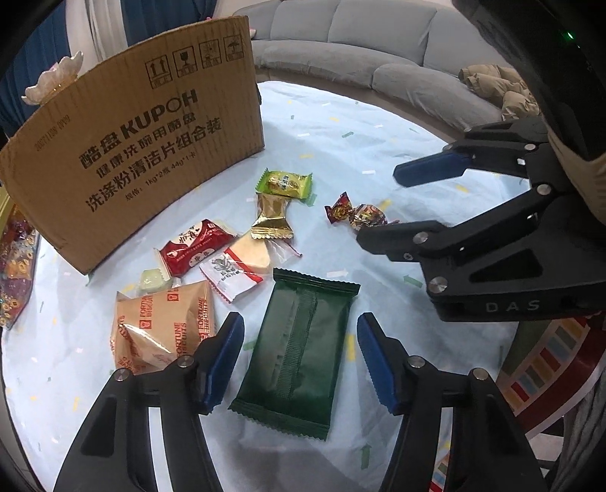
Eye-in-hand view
Q: Who is nearer to the camera, the dark green packet at 287,390 or the candy at 283,183?
A: dark green packet
Q: The candy at 283,183: how long in cm? A rough figure will do. Just the number.
A: 4
Q: Measure the straight-line distance from the dark green packet at 287,390 to the candy at 283,183. Give it in cm. A rough figure will do. Just the number.
A: 15
